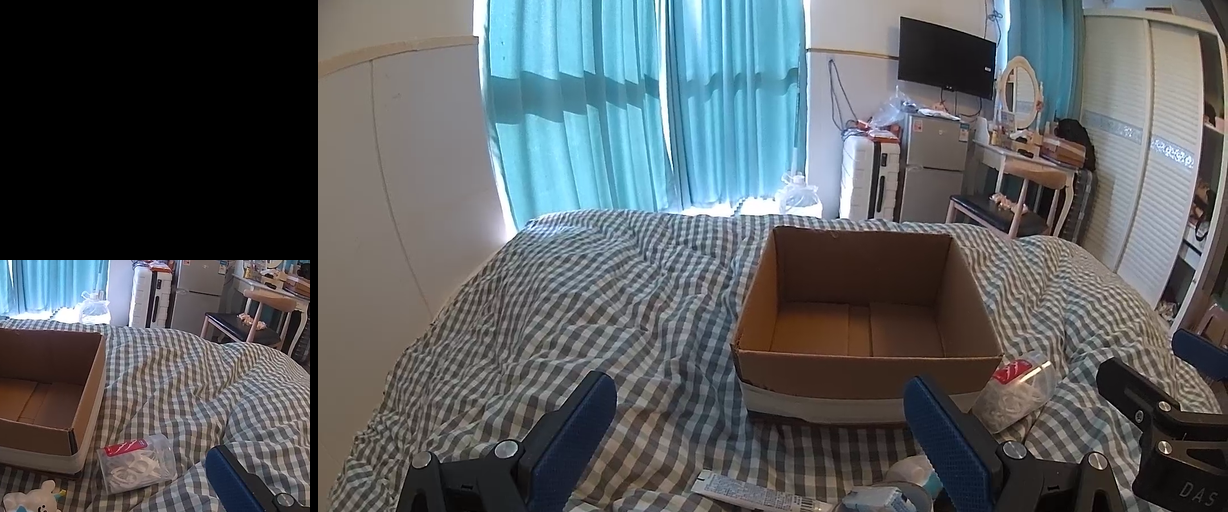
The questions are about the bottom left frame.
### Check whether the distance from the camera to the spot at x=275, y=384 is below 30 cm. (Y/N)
N

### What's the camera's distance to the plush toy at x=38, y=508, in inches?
Close to 9.1 in.

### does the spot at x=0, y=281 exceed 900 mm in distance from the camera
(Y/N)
Y

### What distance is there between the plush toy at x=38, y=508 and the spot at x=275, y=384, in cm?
Just about 46.8 cm.

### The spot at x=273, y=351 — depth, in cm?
About 69.7 cm from the camera.

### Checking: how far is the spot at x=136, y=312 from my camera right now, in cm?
The camera is 189.5 cm from the spot at x=136, y=312.

